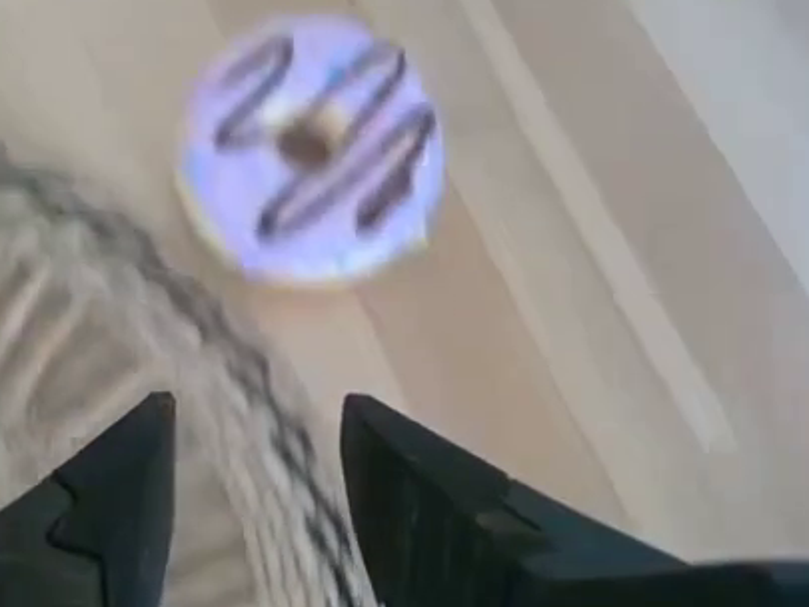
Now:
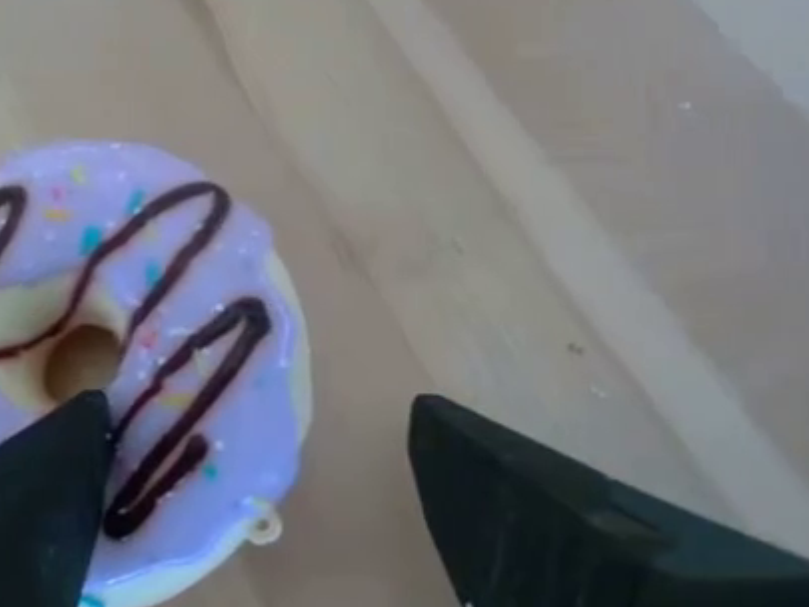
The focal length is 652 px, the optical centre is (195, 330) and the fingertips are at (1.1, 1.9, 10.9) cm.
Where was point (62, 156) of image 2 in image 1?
[310, 25]
